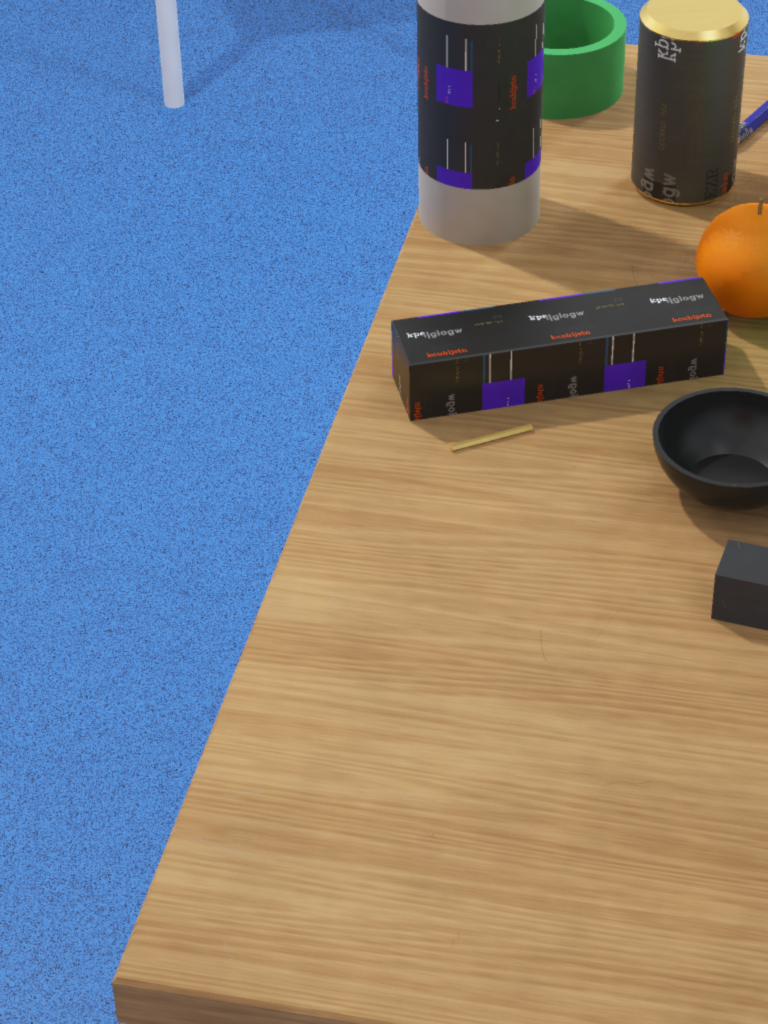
Say whether the box at (558, 348) is located less than 89 centimeters from the camera that shot this.
Answer:
no
Report the depth value at the point at (614, 834). Use centimeters.
Answer:
approximately 105 centimeters
Of the two, the bowl at (716, 446) and the point at (145, 110), which is closest to the camera?
Answer:
the bowl at (716, 446)
Depth to the point at (667, 179), please. Use centimeters.
Answer:
approximately 145 centimeters
Let me know the depth of the can at (688, 99). Use centimeters.
Answer:
approximately 141 centimeters
Of the point at (733, 553) and the point at (175, 595), which one is farther from the camera?
Answer:
the point at (175, 595)
What is the depth value of the point at (579, 358)? Use centimeters.
Answer:
approximately 129 centimeters
I want to know how far the point at (175, 595) is from the can at (688, 99). Use centimeters.
Answer:
approximately 113 centimeters
